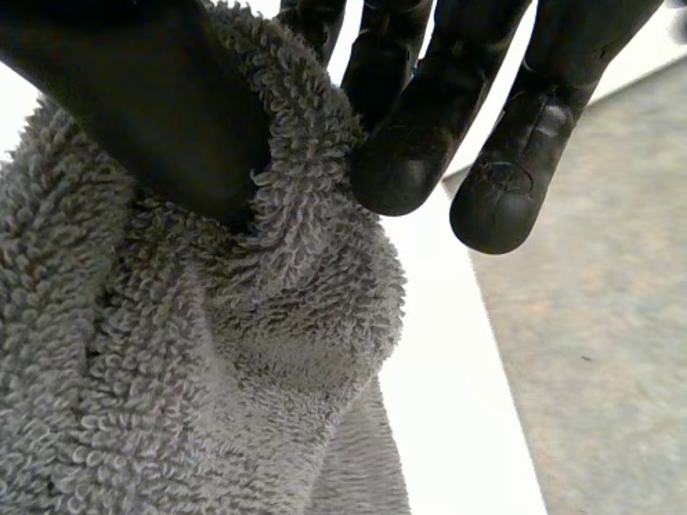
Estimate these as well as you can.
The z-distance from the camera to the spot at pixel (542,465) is 25.3 inches.
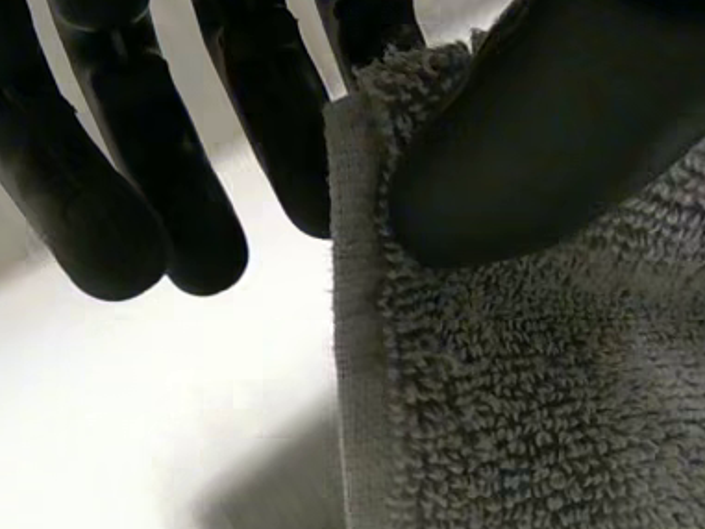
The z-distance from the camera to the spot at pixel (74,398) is 15.8 inches.
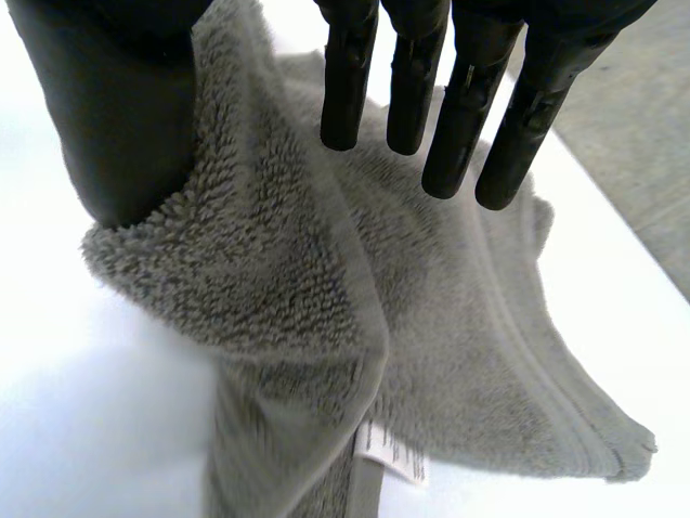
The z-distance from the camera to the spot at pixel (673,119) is 21.1 inches.
